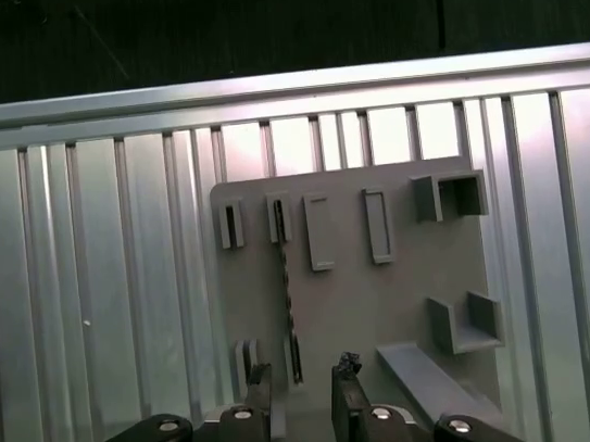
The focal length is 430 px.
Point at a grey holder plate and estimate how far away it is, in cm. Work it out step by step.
Location: (366, 265)
Opposite edges: (225, 322), (484, 292)
Apparent size = sqrt((484 - 225)^2 + (322 - 292)^2) = 261 px
True size ≈ 20.5 cm
Depth = focal length * true size / apparent size = 430 * 20.5 / 261 = 33.8 cm
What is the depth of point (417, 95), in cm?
34.9
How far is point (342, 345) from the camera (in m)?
0.335
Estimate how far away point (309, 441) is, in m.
0.336
